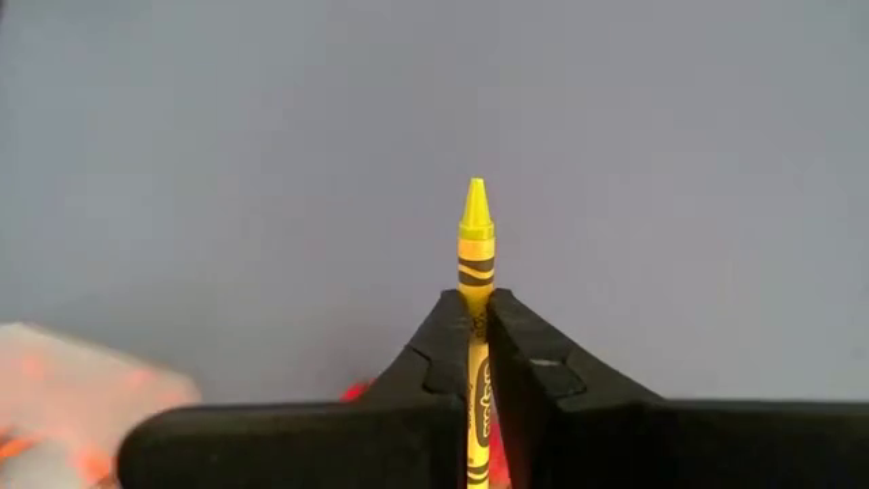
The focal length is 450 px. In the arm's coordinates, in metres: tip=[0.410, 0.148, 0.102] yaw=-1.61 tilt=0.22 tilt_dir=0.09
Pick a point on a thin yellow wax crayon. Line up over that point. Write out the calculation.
Thin yellow wax crayon: at (474, 258)
Where the gripper would land: (460, 251)
Gap right in the picture ≈ -0.001 m
Gap up in the picture ≈ 0.017 m
Picture right, in the arm's axes = (cos(yaw), sin(yaw)) = (cos(-1.61), sin(-1.61)) = (-0.039, -0.999)
Picture up, in the arm's axes = (-sin(yaw), cos(yaw)) = (0.999, -0.039)
Move = gap right × picture right + gap up × picture up = -0.001 × (-0.039, -0.999) + 0.017 × (0.999, -0.039) = (0.017, 0.000) m
Goal = tip + move = (0.410, 0.148) + (0.017, 0.000) = (0.427, 0.148) m
Length of the move = √(0.017² + 0.000²) = 0.017 m
Already lined up (within 0.02 m)? 0.017 < 0.02, so yes
